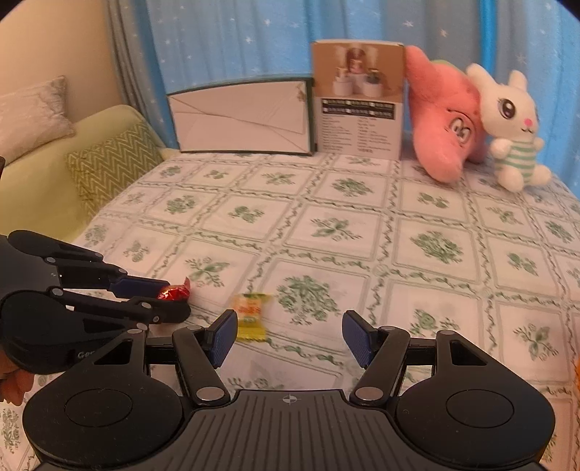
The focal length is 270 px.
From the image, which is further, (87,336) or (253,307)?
(253,307)

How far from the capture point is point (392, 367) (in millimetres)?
68

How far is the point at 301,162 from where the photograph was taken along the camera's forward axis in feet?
1.283

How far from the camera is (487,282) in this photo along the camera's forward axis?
19.3 cm

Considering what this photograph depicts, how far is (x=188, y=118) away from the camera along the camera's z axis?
430 millimetres

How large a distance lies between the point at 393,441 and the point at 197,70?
1.160m

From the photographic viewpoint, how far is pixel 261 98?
0.368 metres

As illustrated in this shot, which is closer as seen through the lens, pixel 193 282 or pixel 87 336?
pixel 87 336

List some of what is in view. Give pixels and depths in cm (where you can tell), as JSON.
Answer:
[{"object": "zigzag cushion", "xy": [112, 163], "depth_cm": 88.7}, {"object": "green sofa", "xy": [36, 181]}, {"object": "table", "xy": [363, 203], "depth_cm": 29.6}, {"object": "upright printed carton", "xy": [358, 105], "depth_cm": 34.6}, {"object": "white rabbit toy", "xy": [508, 127]}, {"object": "flat pale box", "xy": [241, 118], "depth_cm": 40.2}]

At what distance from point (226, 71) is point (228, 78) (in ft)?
0.082

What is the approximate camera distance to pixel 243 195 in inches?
13.13

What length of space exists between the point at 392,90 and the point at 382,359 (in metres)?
0.370

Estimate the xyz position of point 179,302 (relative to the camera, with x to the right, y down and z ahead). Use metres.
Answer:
(-0.083, 0.039, 0.193)

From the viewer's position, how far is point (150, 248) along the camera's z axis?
277mm

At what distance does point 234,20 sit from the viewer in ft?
2.001

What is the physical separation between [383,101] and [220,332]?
1.214 feet

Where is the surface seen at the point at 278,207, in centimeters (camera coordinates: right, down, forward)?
(-1.2, -4.9, 30.4)

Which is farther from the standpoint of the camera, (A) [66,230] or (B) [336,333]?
(A) [66,230]
